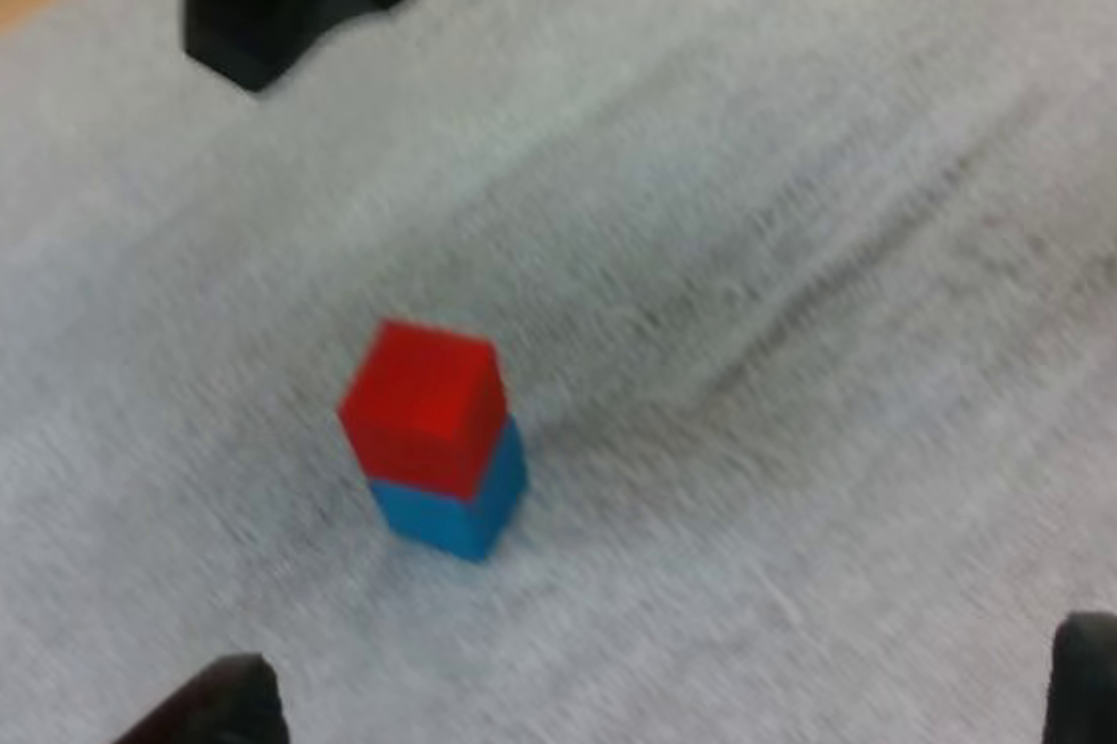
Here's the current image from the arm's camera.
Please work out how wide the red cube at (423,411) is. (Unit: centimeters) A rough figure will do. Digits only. 5
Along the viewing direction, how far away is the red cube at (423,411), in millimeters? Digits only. 379
